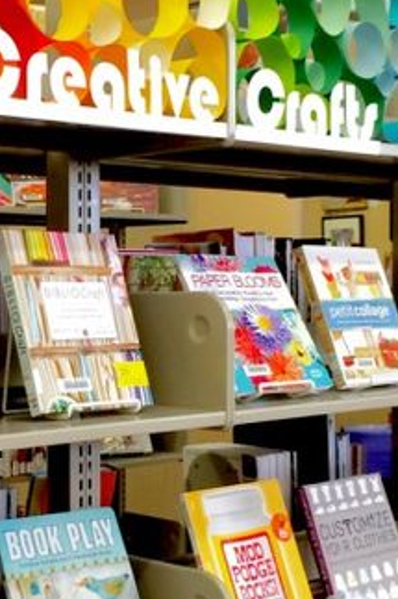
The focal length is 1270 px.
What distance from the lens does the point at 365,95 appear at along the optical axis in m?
2.72

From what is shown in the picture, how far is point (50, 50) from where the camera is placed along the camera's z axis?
6.77 feet

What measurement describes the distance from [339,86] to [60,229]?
0.66 meters

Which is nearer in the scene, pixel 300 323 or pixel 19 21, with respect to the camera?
pixel 19 21

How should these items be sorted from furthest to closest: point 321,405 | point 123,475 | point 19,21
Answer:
point 123,475 → point 321,405 → point 19,21

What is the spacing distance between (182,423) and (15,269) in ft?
1.30

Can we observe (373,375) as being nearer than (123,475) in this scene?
Yes

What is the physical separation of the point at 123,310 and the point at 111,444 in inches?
71.3

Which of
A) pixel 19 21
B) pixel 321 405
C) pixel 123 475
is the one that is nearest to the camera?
pixel 19 21

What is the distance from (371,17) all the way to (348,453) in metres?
1.06

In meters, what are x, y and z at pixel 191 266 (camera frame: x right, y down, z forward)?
(-0.02, -0.07, 2.54)

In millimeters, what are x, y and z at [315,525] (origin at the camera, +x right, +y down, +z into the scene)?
(246, 478, 2696)

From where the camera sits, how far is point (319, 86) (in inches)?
103

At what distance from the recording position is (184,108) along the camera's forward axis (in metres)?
2.28

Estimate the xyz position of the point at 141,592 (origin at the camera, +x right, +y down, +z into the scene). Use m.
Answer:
(-0.11, 0.55, 2.38)

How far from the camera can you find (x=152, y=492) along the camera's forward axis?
586cm

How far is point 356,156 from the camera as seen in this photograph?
9.10 ft

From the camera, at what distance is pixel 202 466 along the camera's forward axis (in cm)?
286

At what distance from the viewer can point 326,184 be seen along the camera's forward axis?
3.30 metres

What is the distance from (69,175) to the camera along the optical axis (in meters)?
2.41

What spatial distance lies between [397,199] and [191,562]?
43.2 inches

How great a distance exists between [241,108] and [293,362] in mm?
528
